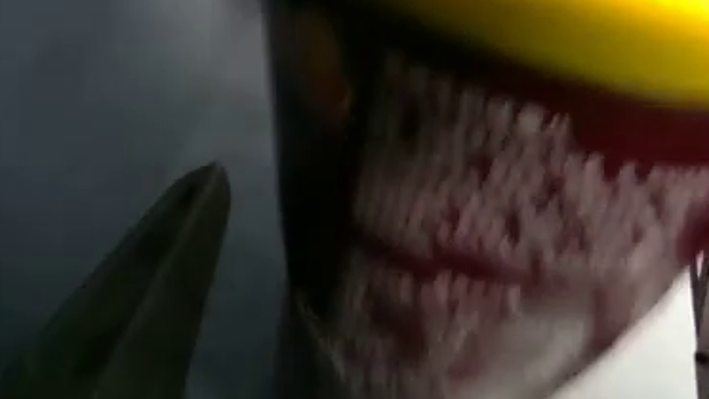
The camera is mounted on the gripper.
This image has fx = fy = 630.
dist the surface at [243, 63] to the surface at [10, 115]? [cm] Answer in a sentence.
A string stretched from the surface at [243, 63] to the surface at [10, 115] would measure 10.2 cm.
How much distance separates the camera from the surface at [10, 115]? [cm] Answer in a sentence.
Along the camera's viewing axis, the surface at [10, 115] is 28.7 cm out.
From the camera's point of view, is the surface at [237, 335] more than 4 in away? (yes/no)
yes
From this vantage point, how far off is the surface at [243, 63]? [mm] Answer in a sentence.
The surface at [243, 63] is at a depth of 318 mm.
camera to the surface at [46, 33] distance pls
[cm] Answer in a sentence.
The surface at [46, 33] sits 32.0 cm from the camera.
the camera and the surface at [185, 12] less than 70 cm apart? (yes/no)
yes
